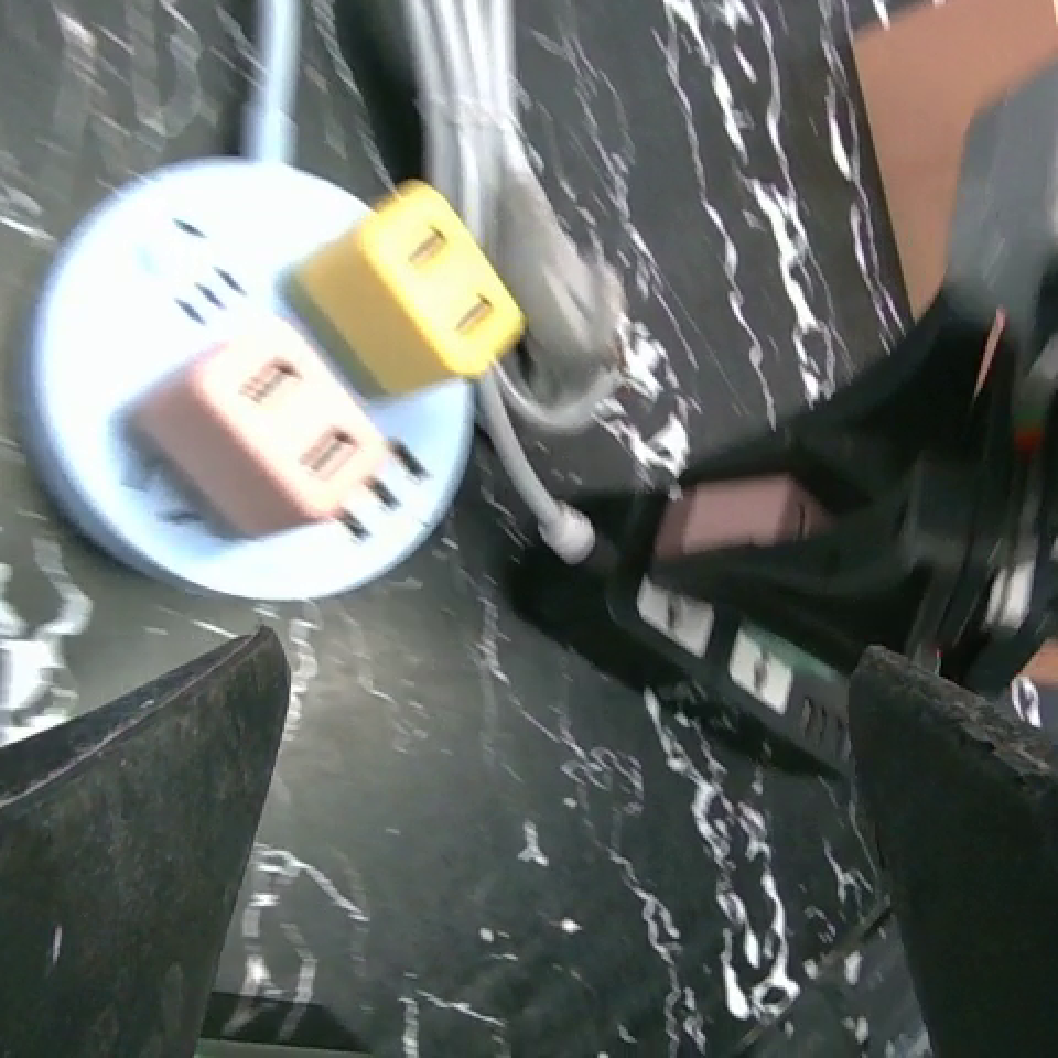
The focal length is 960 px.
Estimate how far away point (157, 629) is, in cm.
24.6
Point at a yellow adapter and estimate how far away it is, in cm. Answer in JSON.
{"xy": [406, 287], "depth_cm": 20.7}
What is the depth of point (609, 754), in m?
0.34
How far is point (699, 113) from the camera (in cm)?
36.8
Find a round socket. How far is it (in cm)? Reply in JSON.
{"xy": [98, 309], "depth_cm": 21.0}
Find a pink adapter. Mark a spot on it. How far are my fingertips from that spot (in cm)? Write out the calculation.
Where the fingertips would meet: pixel (558, 652), depth ≈ 14.9 cm
Pink adapter: pixel (274, 430), depth ≈ 19.0 cm
Forward = object depth − fingertip depth = 19.0 − 14.9 = 4.1 cm
Right of the fingertips ≈ -5.7 cm
Down from the fingertips ≈ -3.9 cm
Total distance = √(forward² + right² + down²) = √(4.1² + (-5.7)² + (-3.9)²) = 8.0 cm
